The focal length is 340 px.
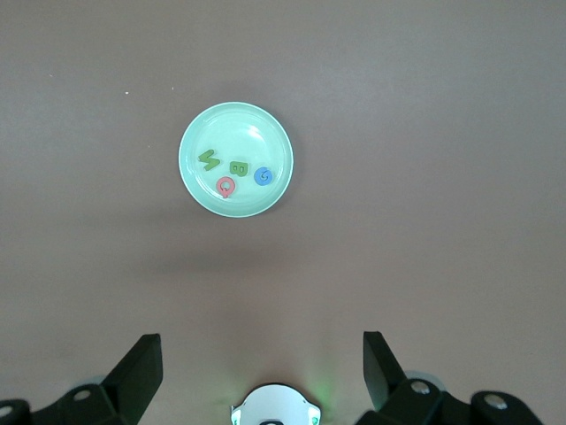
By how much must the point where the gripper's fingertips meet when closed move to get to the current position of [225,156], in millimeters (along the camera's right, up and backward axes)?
(-96, 162, -447)

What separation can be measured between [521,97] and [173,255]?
0.69m

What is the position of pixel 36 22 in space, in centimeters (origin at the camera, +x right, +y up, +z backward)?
(-41.8, 32.2, -57.3)

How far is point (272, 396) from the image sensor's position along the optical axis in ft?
2.25

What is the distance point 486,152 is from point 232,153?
454 millimetres

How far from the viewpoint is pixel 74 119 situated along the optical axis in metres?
0.60

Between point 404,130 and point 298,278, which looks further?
point 298,278

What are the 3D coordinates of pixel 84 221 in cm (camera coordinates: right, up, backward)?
(-38.0, -1.5, -64.5)

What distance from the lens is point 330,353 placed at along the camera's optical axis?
27.33 inches

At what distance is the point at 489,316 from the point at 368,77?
0.52m

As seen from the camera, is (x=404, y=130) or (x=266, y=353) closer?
(x=404, y=130)

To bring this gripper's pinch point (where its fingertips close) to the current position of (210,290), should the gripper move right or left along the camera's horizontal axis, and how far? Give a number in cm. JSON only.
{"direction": "left", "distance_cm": 13.6}

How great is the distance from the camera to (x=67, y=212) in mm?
642

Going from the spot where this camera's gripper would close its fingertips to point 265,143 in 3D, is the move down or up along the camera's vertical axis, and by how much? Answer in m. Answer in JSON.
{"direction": "up", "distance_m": 0.183}

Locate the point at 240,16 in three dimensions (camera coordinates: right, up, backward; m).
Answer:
(-0.073, 0.329, -0.566)

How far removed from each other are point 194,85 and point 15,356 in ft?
2.19

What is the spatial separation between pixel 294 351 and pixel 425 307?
10.91 inches

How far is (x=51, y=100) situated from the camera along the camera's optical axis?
599 mm

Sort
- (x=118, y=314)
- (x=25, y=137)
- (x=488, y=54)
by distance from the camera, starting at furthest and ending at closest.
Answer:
(x=118, y=314) > (x=25, y=137) > (x=488, y=54)

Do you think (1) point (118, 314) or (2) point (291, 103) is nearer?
(2) point (291, 103)

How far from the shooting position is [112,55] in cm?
58.2

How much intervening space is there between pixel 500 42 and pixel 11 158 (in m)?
0.89

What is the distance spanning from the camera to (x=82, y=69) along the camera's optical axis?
0.59m

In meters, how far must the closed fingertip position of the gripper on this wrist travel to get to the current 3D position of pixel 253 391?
0.63

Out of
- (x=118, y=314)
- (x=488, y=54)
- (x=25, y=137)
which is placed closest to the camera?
(x=488, y=54)

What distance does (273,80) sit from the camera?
1.924ft

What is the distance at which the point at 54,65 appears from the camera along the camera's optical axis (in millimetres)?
587
